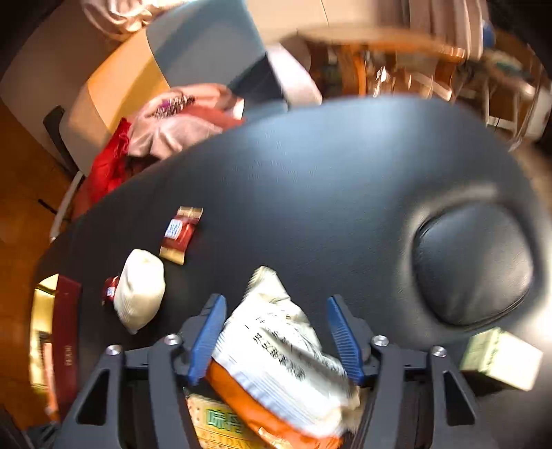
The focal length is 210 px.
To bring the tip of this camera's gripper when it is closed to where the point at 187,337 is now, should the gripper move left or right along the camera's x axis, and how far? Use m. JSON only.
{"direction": "left", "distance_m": 0.037}

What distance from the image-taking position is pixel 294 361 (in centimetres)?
9.0

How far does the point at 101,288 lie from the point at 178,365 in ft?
0.941

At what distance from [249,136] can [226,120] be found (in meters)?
0.185

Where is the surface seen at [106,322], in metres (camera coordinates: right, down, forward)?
(-0.230, 0.109, 0.207)

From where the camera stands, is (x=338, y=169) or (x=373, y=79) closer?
(x=338, y=169)

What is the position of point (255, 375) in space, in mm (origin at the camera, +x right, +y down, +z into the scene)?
(-9, 63, 86)

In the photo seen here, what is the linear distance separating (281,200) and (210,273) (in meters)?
0.096

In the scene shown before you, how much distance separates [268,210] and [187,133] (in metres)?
0.319

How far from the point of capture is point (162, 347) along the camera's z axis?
0.217 ft

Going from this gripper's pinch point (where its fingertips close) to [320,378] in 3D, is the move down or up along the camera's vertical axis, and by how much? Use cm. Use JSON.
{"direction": "down", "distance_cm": 2.8}

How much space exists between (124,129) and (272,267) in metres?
0.803

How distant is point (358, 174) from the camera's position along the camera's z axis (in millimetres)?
190

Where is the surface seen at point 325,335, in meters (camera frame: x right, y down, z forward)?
(0.036, 0.067, 0.141)

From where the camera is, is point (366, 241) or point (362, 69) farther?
point (362, 69)

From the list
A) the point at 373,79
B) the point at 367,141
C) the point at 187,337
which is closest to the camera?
the point at 187,337

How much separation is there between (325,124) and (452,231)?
0.192 meters

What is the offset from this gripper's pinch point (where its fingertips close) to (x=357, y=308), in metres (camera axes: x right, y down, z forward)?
(0.059, 0.012, 0.013)

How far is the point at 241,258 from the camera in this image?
18.8cm

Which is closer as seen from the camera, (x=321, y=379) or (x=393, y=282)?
(x=321, y=379)

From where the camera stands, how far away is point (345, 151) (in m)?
0.206

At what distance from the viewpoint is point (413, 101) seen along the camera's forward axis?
217 millimetres

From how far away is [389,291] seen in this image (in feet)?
0.457

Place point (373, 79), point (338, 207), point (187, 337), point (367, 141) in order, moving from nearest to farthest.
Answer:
point (187, 337)
point (338, 207)
point (367, 141)
point (373, 79)

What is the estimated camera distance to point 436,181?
0.161m

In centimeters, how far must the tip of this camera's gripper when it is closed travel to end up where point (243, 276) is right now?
5.8

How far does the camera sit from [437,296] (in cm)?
12.5
